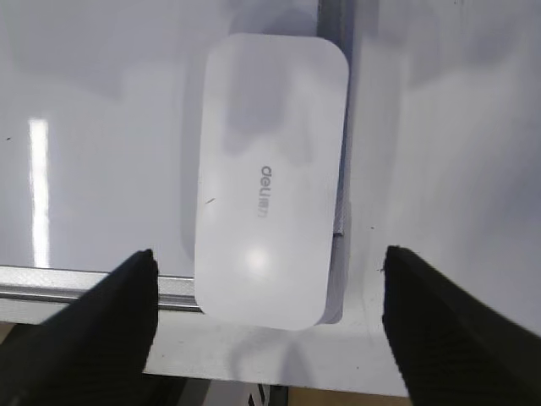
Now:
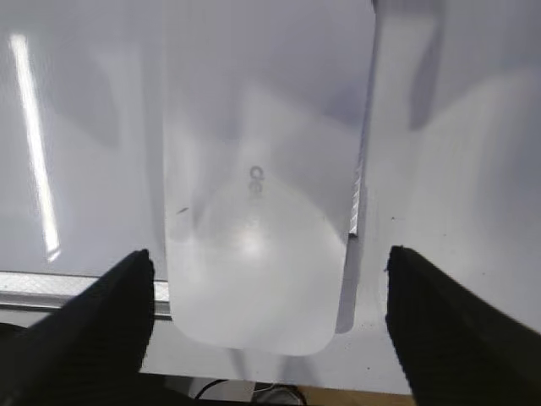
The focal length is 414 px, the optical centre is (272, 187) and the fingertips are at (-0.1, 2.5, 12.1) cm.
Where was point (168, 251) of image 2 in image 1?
[197, 237]
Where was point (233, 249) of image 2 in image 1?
[247, 233]
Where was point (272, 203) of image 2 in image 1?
[278, 197]
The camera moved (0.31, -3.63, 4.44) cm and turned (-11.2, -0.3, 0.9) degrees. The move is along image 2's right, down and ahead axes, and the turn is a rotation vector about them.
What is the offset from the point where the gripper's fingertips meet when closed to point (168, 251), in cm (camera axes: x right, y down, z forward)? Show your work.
In image 1: (197, 237)
Lens distortion: small
Without the rotation = (197, 237) rotated by (11.2, 0.3, -0.9) degrees = (200, 157)
Disparity in y = 157 - 251 = -94 px
Pixels from centre = 157 - 187 = -30 px
Depth = (focal length * move down - pixels from centre * move ahead) / disparity = (414 * (-3.63) - (-30) * 4.44) / (-94) = (-1502.82 - (-133.2)) / (-94) = -1369.62 / (-94) = 14.6 cm
Right of the camera = (x - centre x) * depth / focal length = (168 - 272) * 14.6 / 414 = -3.7 cm
Down from the camera = (y - centre y) * depth / focal length = (251 - 187) * 14.6 / 414 = 2.3 cm
Offset = (right, down, depth) - fingertips = (-3.7, 2.3, 14.6) - (-0.1, 2.5, 12.1) = (-3.6, -0.2, 2.5) cm
Between the fingers? no
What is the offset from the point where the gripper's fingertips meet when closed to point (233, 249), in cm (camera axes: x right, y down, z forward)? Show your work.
In image 1: (247, 233)
Lens distortion: small
Without the rotation = (247, 233) rotated by (11.2, 0.3, -0.9) degrees = (249, 152)
Disparity in y = 152 - 249 = -97 px
Pixels from centre = 152 - 187 = -35 px
Depth = (focal length * move down - pixels from centre * move ahead) / disparity = (414 * (-3.63) - (-35) * 4.44) / (-97) = (-1502.82 - (-155.4)) / (-97) = -1347.42 / (-97) = 13.9 cm
Right of the camera = (x - centre x) * depth / focal length = (233 - 272) * 13.9 / 414 = -1.3 cm
Down from the camera = (y - centre y) * depth / focal length = (249 - 187) * 13.9 / 414 = 2.1 cm
Offset = (right, down, depth) - fingertips = (-1.3, 2.1, 13.9) - (-0.1, 2.5, 12.1) = (-1.2, -0.4, 1.8) cm
Between the fingers? no
